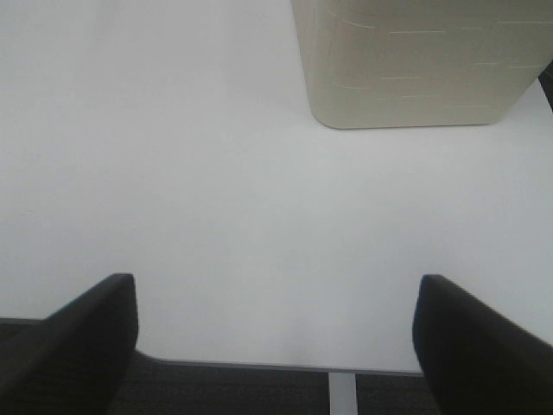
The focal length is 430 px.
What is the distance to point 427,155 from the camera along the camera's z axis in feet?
1.456

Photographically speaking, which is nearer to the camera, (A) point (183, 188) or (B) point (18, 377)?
(B) point (18, 377)

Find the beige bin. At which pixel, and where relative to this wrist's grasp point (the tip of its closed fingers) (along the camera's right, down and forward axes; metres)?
(414, 61), offset (0.115, -0.141, 0.245)

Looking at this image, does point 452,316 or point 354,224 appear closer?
point 452,316

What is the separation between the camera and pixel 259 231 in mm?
391

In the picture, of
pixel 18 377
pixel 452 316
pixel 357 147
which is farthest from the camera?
pixel 357 147

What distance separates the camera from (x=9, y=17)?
0.537m

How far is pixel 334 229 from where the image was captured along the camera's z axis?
15.51 inches

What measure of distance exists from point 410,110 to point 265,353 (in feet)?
0.870

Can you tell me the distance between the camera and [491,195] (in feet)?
1.372

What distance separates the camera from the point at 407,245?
1.271 feet

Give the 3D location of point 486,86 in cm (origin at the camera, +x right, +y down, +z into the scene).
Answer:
(19.2, -9.7, 40.1)

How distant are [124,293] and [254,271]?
0.869 feet

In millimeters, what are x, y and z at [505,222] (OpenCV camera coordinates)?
(211, 28, 402)

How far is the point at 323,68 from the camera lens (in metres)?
0.389

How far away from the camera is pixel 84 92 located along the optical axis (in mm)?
474

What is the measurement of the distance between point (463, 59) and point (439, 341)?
1.053 feet

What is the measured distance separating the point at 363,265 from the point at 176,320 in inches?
6.38
